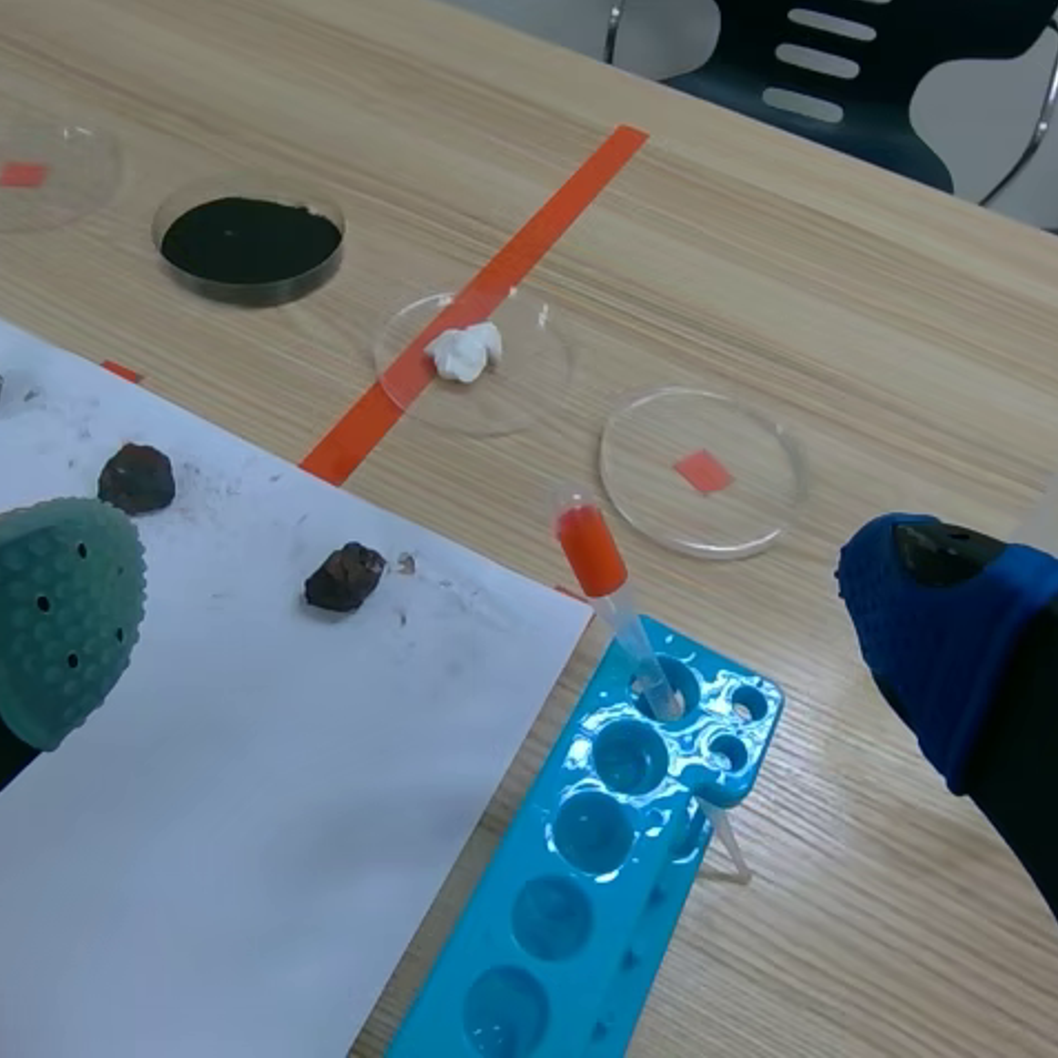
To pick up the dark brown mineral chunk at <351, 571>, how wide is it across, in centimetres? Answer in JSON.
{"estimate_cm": 1.9}

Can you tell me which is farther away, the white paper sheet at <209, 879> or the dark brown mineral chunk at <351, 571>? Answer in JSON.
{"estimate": "dark brown mineral chunk"}

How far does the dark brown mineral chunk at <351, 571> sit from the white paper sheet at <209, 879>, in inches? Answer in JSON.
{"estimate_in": 4.2}

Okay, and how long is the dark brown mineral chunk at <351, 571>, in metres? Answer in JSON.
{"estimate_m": 0.027}

